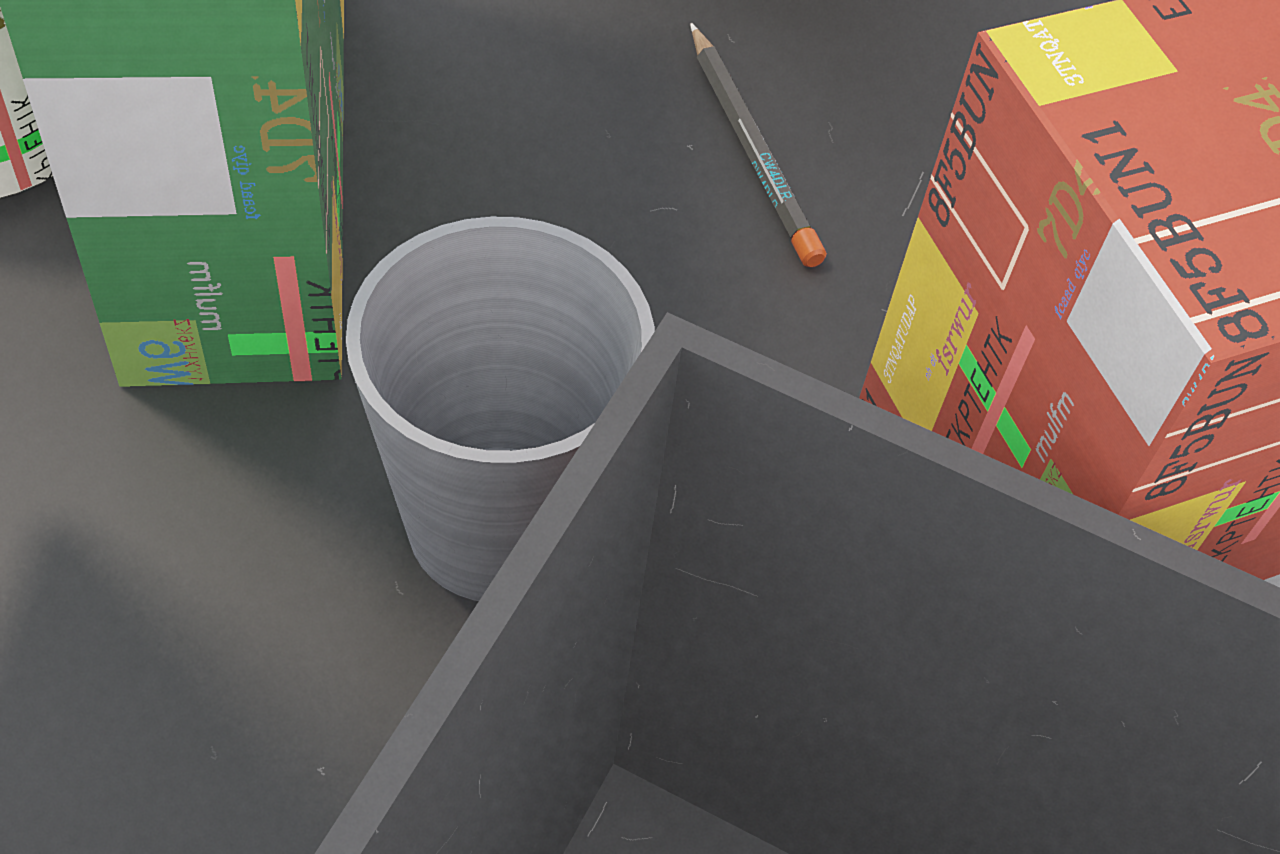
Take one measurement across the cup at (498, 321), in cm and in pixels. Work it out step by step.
Actual size ≈ 7.2 cm
Edge pixels: (391, 487), (560, 227)
Apparent size = √((560 − 391)² + (487 − 227)²) = 310 px
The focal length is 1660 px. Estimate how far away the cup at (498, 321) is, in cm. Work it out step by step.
Distance from the camera = focal length × actual size / apparent size = 1660 × 7.2 / 310 = 38.6 cm
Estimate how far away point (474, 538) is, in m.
0.387
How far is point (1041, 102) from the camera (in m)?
0.251
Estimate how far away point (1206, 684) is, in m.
0.262
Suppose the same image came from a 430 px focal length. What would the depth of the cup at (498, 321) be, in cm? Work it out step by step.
Distance from the camera = focal length × actual size / apparent size = 430 × 7.2 / 310 = 10.0 cm
